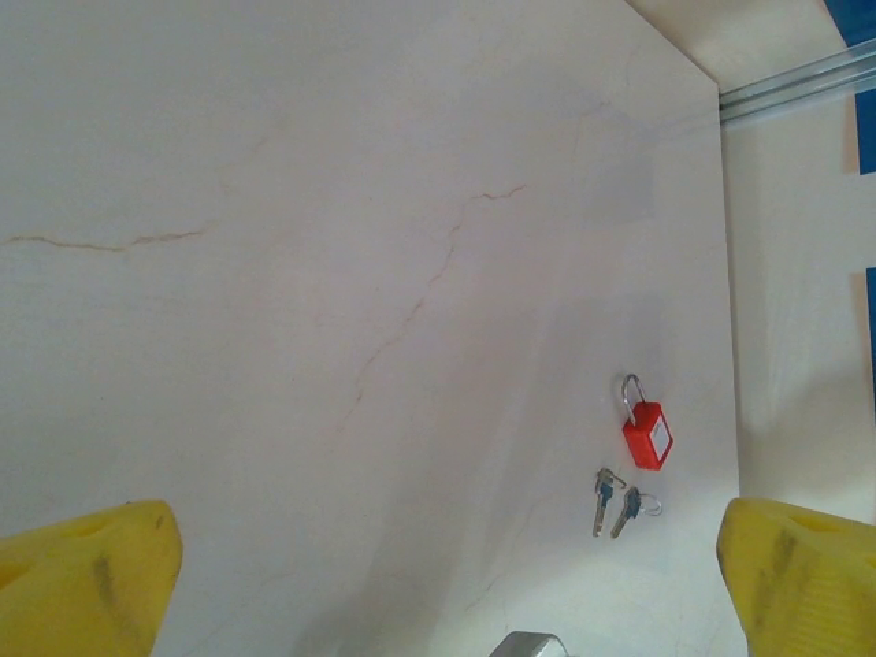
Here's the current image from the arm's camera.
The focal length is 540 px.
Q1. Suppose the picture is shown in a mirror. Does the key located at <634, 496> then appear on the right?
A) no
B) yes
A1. A

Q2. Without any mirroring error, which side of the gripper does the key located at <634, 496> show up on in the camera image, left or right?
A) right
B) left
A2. A

